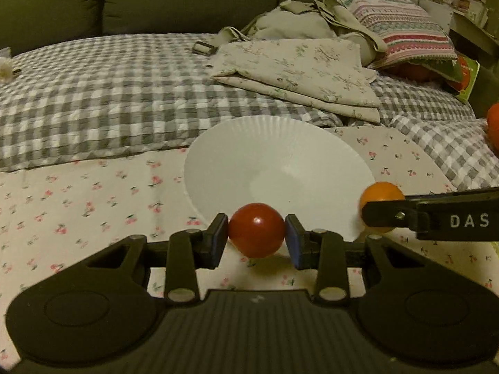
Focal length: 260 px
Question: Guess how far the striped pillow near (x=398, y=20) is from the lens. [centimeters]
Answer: 51.5cm

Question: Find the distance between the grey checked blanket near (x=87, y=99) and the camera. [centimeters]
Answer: 30.1cm

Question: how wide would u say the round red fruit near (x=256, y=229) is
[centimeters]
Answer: 3.3cm

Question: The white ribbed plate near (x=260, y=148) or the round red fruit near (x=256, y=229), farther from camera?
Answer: the white ribbed plate

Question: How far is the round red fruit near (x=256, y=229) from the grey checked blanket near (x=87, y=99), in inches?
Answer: 12.3in

